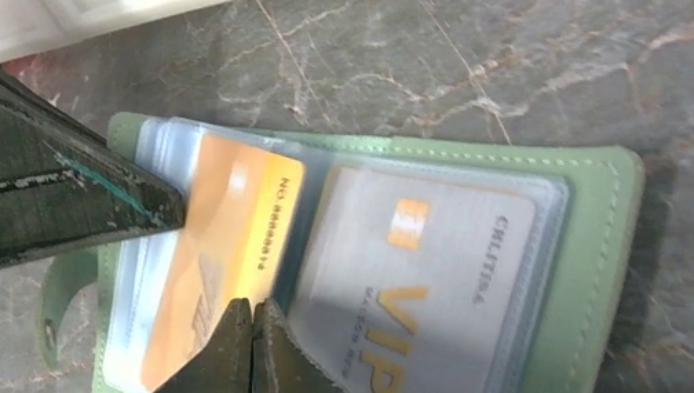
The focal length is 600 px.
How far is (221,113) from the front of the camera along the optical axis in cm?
19.9

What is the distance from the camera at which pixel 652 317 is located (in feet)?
0.384

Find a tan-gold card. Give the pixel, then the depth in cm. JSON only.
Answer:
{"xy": [223, 242], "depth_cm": 17.0}

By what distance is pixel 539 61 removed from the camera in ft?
0.455

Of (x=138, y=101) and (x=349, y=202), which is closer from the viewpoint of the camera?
(x=349, y=202)

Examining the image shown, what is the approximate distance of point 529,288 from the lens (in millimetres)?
119

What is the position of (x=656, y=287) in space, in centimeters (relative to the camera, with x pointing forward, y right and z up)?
(11.8, 5.6, -1.7)

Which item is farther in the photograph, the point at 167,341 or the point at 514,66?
the point at 167,341

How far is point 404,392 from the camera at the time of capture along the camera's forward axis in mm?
128

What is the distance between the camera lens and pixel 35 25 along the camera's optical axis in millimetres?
218

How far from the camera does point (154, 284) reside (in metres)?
0.187

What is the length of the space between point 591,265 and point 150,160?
0.433 feet

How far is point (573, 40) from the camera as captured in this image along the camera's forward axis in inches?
5.33

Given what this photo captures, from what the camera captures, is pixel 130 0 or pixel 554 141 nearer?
pixel 554 141

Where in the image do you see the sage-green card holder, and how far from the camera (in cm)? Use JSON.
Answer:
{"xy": [599, 272], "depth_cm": 11.4}

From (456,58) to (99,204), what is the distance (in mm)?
111

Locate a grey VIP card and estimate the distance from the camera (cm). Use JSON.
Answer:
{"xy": [430, 283], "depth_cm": 13.1}

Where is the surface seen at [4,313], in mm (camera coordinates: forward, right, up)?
(274, -172, -58)

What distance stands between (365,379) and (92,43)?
20.4cm
